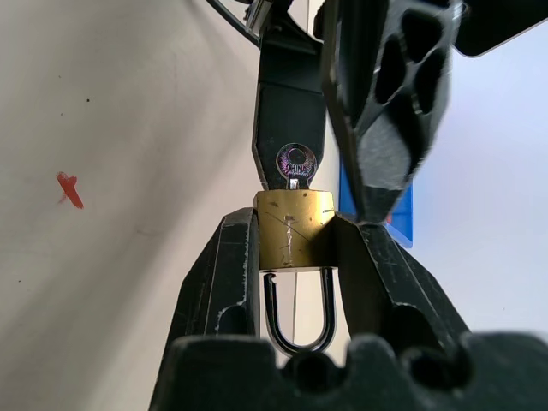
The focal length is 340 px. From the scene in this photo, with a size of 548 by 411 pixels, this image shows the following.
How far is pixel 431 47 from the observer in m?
0.071

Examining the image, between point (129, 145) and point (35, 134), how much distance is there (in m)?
0.045

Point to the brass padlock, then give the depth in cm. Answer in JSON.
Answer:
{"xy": [295, 228], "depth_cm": 9.9}

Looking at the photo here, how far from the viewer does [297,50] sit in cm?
13.6

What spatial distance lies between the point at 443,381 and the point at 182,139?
0.187 m

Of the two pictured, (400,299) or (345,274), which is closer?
(400,299)

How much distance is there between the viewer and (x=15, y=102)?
12.8cm

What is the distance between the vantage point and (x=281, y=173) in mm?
126

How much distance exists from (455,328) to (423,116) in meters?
0.044

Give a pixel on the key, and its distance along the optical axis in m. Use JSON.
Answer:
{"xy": [297, 165], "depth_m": 0.128}

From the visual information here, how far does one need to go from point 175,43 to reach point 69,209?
12.4cm

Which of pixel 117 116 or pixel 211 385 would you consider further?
pixel 117 116

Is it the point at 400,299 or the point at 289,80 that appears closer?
the point at 400,299

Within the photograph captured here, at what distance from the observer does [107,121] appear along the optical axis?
0.162m

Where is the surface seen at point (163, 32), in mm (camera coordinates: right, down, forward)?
(-63, -102, 197)

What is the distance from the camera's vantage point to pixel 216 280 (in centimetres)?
6.7

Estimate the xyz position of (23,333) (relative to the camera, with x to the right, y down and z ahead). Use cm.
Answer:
(-9.3, 4.8, 12.5)

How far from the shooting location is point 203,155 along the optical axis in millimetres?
224

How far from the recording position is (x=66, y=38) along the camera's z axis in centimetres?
14.5
